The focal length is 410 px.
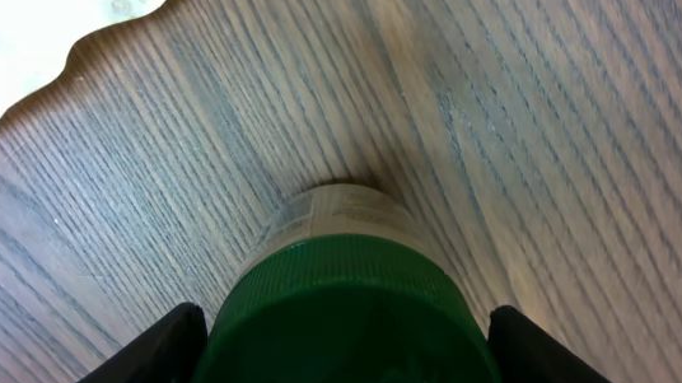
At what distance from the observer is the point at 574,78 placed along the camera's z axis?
143mm

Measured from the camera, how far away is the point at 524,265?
0.539ft

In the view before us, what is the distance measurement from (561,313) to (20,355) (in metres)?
0.238

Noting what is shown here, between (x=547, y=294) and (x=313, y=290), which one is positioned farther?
(x=547, y=294)

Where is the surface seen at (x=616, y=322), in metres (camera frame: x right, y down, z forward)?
(0.115, 0.055, 0.168)

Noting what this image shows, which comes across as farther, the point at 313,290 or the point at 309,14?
the point at 309,14

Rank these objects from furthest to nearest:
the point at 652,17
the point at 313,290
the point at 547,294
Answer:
the point at 547,294 > the point at 652,17 > the point at 313,290

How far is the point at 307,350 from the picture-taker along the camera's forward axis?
79 mm

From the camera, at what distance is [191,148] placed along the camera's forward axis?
161 mm

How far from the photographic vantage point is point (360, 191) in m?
0.149

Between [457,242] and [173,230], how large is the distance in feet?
0.376

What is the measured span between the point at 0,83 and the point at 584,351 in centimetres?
24.8

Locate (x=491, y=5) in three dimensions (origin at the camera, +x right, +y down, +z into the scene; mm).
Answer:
(53, -65, 139)

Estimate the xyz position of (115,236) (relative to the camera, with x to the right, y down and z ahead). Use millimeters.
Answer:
(-93, 18, 174)

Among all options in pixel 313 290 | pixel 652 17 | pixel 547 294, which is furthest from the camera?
pixel 547 294

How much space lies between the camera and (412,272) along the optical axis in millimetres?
85

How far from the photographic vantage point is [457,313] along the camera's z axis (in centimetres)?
8.0

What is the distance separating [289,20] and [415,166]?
0.229 ft

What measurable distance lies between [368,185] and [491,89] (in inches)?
2.27

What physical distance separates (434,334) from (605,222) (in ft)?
0.382

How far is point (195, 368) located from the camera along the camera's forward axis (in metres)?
0.081

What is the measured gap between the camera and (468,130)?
0.496 ft

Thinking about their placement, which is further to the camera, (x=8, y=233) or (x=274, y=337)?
(x=8, y=233)
